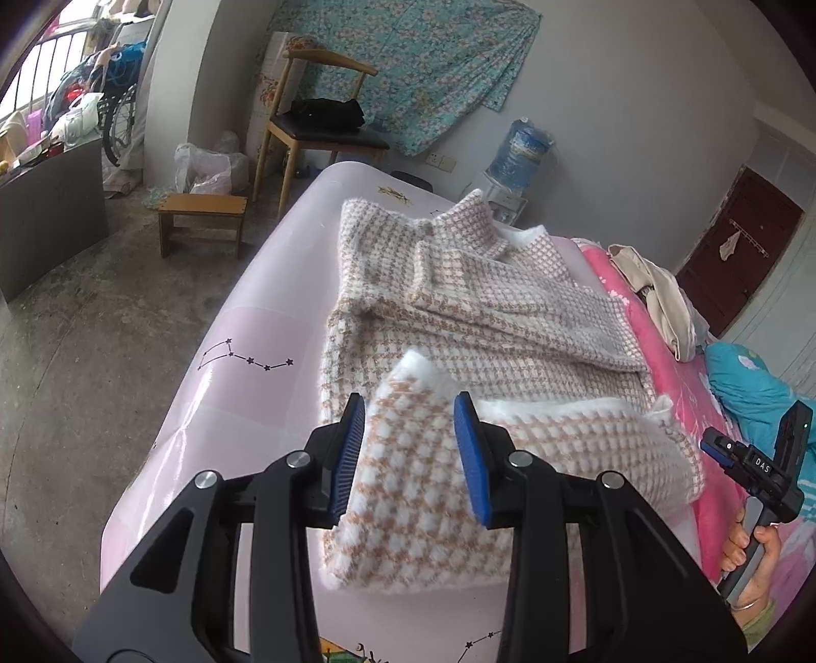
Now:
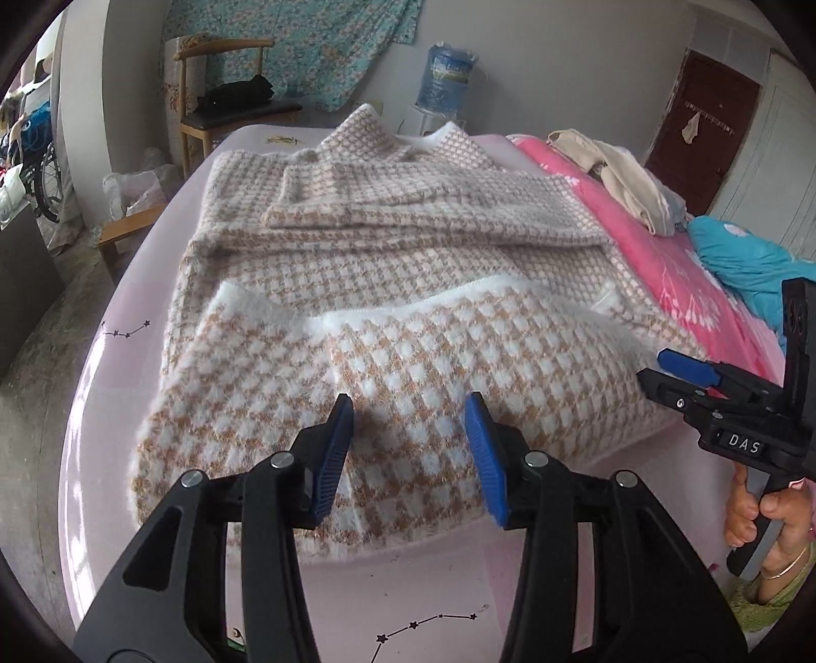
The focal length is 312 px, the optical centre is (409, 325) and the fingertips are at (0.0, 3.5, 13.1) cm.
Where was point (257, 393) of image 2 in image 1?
[453, 467]
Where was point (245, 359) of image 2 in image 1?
[432, 433]
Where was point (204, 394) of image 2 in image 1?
[409, 467]
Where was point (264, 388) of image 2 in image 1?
[456, 463]
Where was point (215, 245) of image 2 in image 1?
[369, 309]
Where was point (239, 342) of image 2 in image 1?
[425, 415]
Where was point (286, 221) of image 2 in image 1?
[431, 306]
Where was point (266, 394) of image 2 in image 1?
[460, 469]
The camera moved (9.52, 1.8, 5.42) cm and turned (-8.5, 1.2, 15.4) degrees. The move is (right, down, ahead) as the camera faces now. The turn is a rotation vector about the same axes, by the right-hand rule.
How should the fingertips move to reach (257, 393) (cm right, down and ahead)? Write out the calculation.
Same point in image 1: (453, 467)
Lens distortion: too large to triangulate
Depth ≈ 12.6 cm
Right of the camera ≈ -6.8 cm
Down from the camera ≈ 3.0 cm
From the fingertips = (right, down, depth) − fingertips = (-6.8, 3.0, 12.6) − (0.0, 3.5, 13.1) = (-6.8, -0.5, -0.5) cm
Between the fingers? no
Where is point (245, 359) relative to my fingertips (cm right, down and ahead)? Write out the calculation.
Same point in image 1: (432, 433)
Lens distortion: too large to triangulate
Depth ≈ 13.5 cm
Right of the camera ≈ -7.9 cm
Down from the camera ≈ 1.6 cm
From the fingertips = (right, down, depth) − fingertips = (-7.9, 1.6, 13.5) − (0.0, 3.5, 13.1) = (-7.9, -1.9, 0.4) cm
Between the fingers? no
